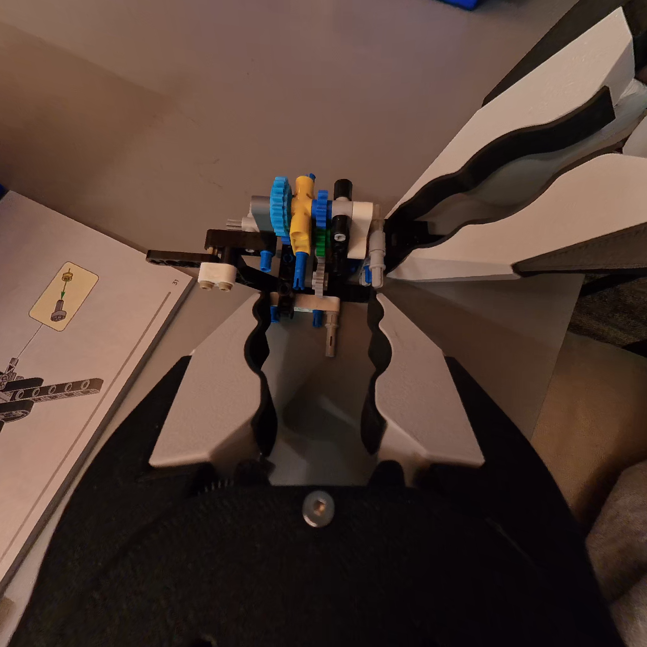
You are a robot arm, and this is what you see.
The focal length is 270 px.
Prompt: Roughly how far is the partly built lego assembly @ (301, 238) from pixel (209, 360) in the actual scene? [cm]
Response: 5.7cm or so.

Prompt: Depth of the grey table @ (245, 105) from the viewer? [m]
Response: Roughly 0.183m from the viewpoint.

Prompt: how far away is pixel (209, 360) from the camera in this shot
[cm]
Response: That's 9.0cm.

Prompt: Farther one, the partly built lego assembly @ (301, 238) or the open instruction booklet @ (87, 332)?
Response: It would be the open instruction booklet.

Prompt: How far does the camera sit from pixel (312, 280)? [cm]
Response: Pixel (312, 280) sits about 12.5cm away.

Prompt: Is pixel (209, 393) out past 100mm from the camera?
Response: No

